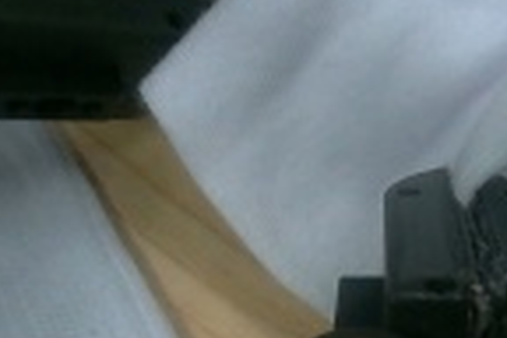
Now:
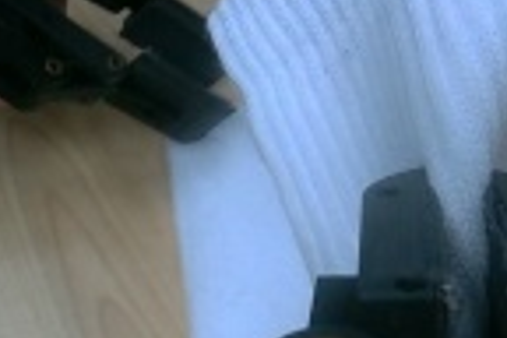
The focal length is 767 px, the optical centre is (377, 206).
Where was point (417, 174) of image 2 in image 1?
moved
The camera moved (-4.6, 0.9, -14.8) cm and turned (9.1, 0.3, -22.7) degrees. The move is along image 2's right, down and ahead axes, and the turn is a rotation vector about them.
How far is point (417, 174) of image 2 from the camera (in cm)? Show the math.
Match in image 1: it moved, so can't triangulate
Depth by eye ≈ 10.2 cm
